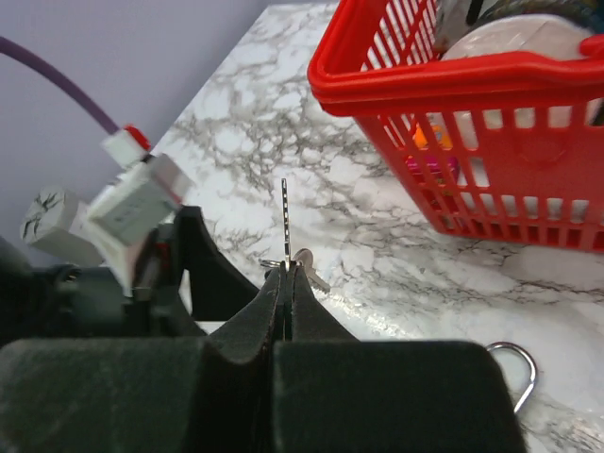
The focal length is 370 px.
The estimated depth of the surface at (538, 199) from the camera is 261 mm.
Judging by eye, the surface at (270, 34) is 773 mm from the camera.
The photo places the surface at (364, 418) at a depth of 30 mm.
